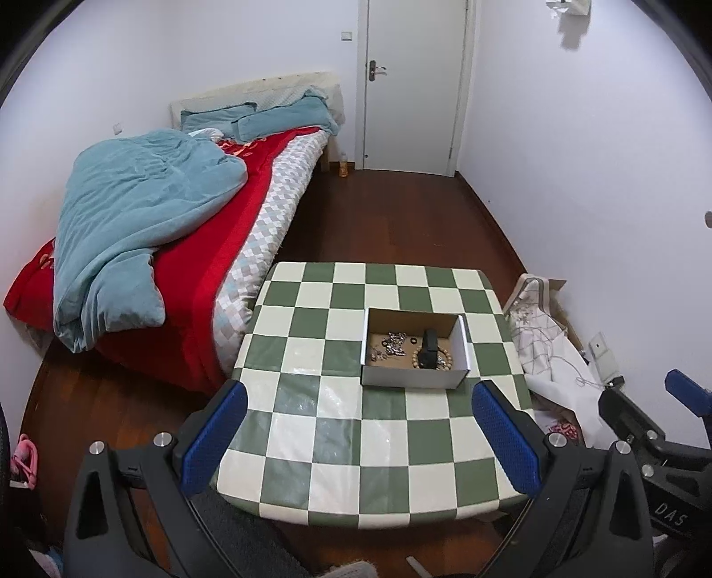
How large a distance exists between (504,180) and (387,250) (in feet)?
3.045

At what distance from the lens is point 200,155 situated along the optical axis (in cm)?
81.6

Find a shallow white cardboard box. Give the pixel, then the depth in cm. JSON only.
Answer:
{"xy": [413, 375], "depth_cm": 43.5}

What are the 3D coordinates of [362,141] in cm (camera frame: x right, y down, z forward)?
(3.1, -142.8, 213.0)

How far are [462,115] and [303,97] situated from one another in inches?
53.90

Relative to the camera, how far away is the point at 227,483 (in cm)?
32.8

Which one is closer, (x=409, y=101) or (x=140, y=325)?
(x=140, y=325)

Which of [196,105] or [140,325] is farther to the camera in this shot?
[196,105]

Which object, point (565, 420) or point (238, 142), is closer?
point (565, 420)

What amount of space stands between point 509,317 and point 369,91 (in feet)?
6.762

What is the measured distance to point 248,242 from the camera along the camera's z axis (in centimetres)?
72.5

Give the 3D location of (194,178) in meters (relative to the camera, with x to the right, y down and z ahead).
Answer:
(-0.567, -0.425, 0.752)

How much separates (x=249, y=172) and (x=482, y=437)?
48.66 inches

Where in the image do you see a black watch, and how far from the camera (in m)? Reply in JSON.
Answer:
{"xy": [428, 347], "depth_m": 0.470}

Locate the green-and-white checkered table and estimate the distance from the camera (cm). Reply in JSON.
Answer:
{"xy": [374, 426], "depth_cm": 41.8}

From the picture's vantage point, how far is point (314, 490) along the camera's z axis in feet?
1.116

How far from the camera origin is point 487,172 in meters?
1.684

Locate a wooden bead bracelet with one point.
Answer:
(446,363)

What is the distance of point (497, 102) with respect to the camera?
1326 millimetres

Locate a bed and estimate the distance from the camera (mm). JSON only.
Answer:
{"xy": [187, 250], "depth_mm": 639}

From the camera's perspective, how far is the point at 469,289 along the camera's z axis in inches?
25.50

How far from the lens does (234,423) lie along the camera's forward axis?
95 millimetres
